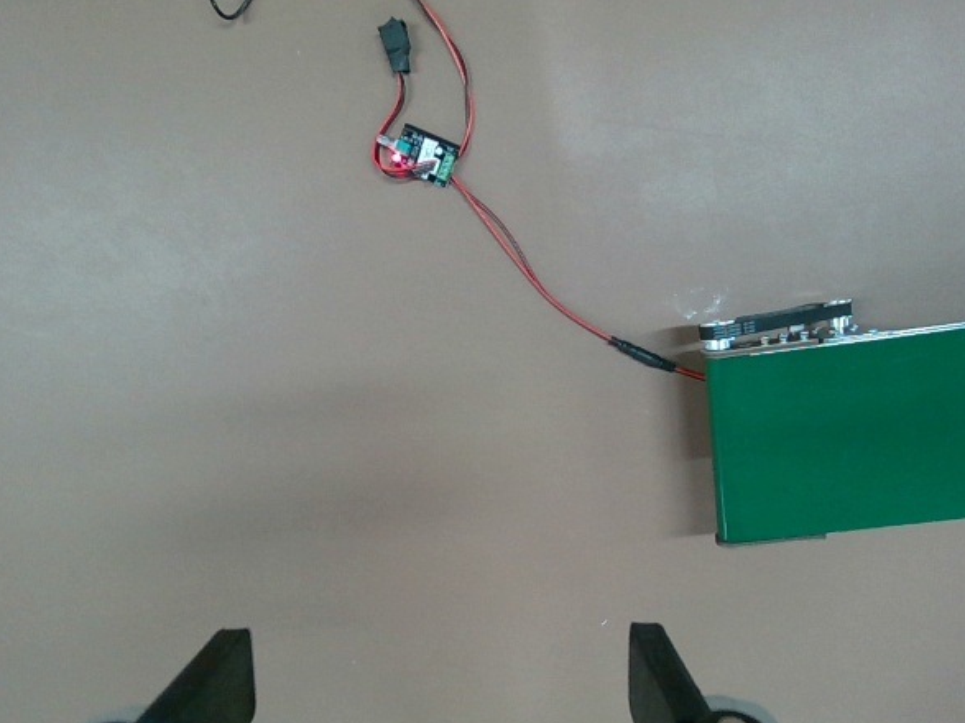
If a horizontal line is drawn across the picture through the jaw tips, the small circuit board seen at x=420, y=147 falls above it.
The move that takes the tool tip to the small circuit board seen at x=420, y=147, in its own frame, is 2 inches left, 9 inches up and 15 inches forward.
